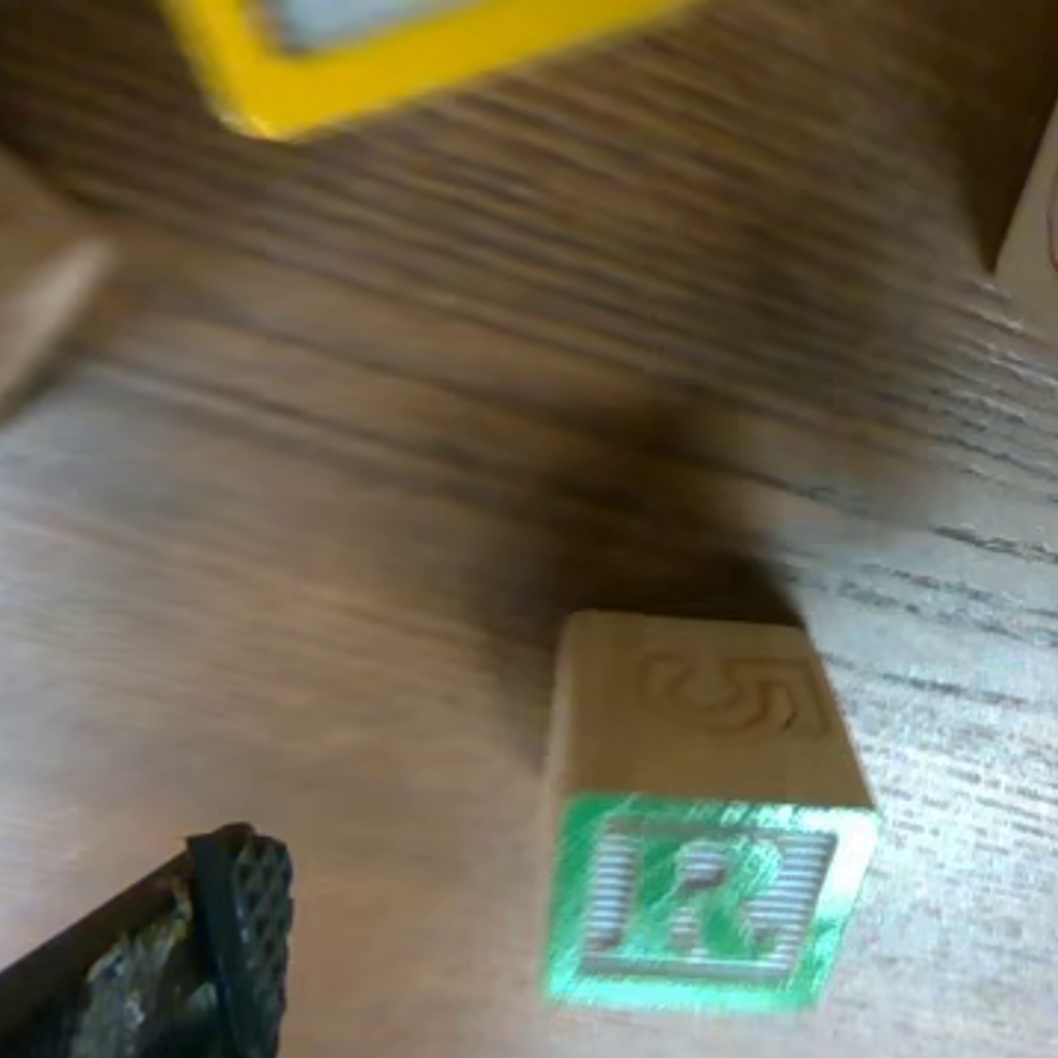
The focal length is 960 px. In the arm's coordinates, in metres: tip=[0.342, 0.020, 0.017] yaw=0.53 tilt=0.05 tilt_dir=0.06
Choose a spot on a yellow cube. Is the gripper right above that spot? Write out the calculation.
Yellow cube: at (305, 60)
Going straight down, the gripper lands at: (636, 874)
Error right in the image ≈ -0.021 m
Error up in the image ≈ 0.071 m
Image right, in the arm's axes = (cos(yaw), sin(yaw)) = (cos(0.53), sin(0.53)) = (0.863, 0.506)
Image up, in the arm's axes = (-sin(yaw), cos(yaw)) = (-0.506, 0.863)
Move = error right × image right + error up × image up = -0.021 × (0.863, 0.506) + 0.071 × (-0.506, 0.863) = (-0.054, 0.051) m
New position = tip + move = (0.342, 0.020) + (-0.054, 0.051) = (0.288, 0.071) m
Distance to move = √((-0.054)² + 0.051²) = 0.074 m
Lined up (within 0.02 m)? 0.074 ≥ 0.02, so no
